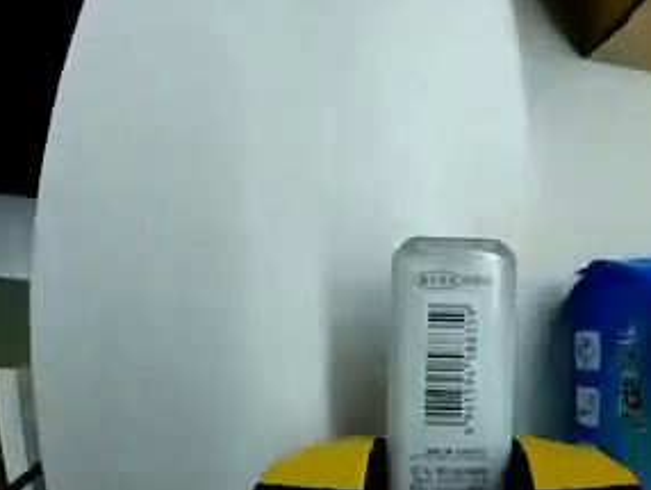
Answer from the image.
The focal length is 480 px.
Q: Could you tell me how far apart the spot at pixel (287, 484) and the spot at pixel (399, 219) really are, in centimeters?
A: 9.3 centimetres.
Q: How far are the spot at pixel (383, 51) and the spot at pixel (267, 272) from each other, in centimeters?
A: 9.0 centimetres.
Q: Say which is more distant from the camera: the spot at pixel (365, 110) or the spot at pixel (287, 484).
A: The spot at pixel (365, 110).
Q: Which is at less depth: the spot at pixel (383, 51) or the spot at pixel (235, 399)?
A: The spot at pixel (235, 399).
